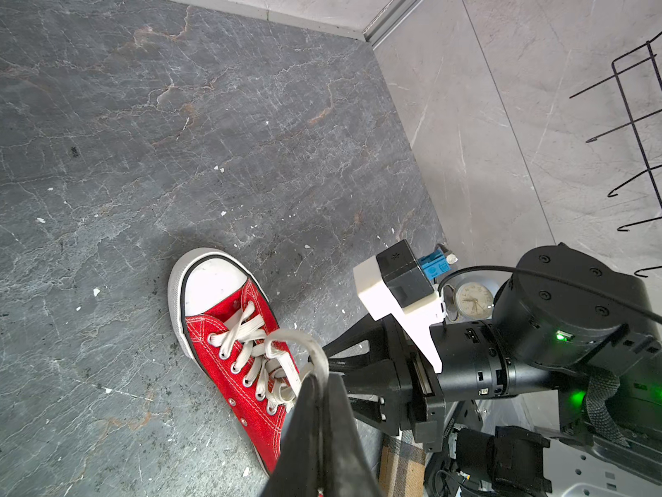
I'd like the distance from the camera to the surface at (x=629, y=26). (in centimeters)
42.7

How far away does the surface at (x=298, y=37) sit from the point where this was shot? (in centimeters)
46.9

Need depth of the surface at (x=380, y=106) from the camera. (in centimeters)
59.4

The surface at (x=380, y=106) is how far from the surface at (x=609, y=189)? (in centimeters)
44.2

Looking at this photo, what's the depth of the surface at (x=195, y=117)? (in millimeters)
323

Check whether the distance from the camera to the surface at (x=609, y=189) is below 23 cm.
no

